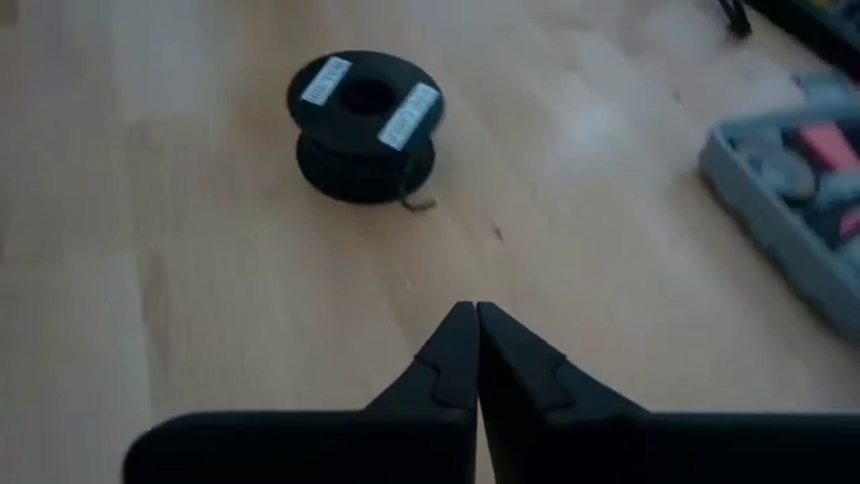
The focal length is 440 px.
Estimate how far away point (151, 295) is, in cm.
16.3
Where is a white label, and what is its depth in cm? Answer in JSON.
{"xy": [405, 121], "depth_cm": 18.5}
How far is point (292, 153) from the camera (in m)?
0.21
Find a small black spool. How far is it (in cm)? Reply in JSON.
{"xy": [366, 102], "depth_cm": 19.7}
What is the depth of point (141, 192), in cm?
18.7
